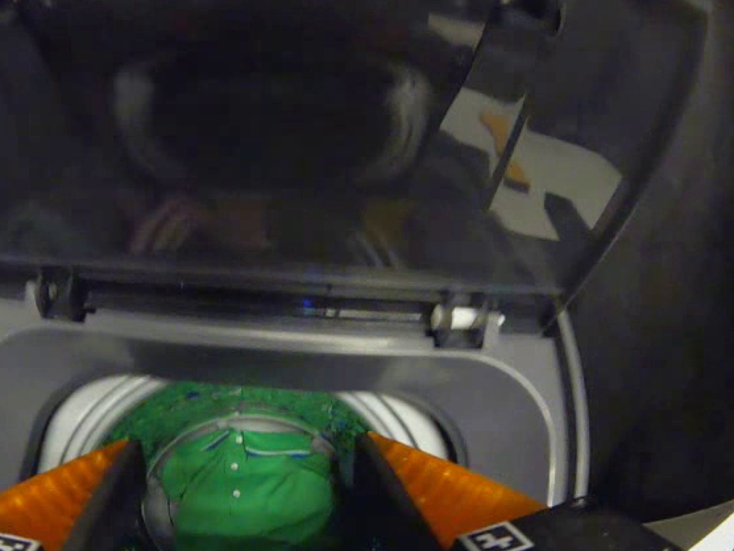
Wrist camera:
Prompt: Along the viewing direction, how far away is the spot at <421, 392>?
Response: I'd estimate 25.7 centimetres.

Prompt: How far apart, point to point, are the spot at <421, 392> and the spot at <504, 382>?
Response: About 5.4 centimetres, straight-line.

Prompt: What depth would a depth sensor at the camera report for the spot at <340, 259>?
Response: I'd say 19.2 centimetres.

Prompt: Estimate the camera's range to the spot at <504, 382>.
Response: About 22.7 centimetres.

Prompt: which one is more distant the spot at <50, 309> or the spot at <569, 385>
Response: Looks like the spot at <569, 385>.

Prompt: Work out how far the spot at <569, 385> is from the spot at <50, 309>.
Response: Straight line: 28.8 centimetres.

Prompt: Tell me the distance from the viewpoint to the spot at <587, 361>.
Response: 21.9 centimetres.

